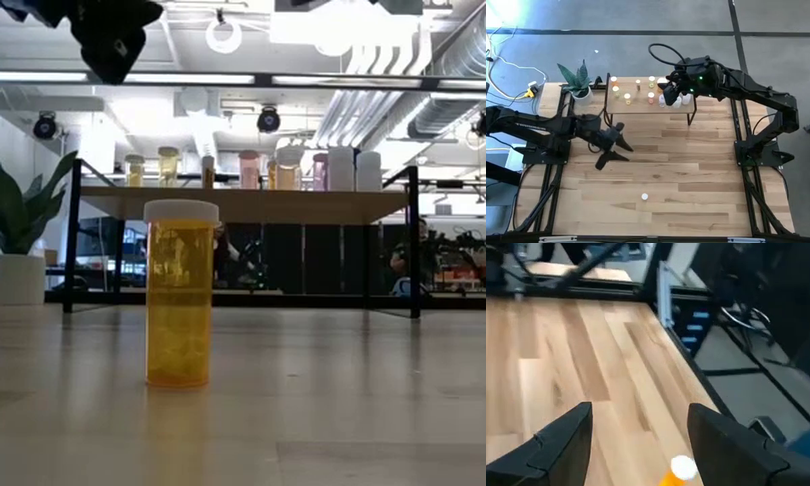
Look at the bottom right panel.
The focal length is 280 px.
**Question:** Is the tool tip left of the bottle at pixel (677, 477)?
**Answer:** yes

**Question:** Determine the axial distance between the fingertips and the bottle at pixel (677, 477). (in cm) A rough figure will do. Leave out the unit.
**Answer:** 15

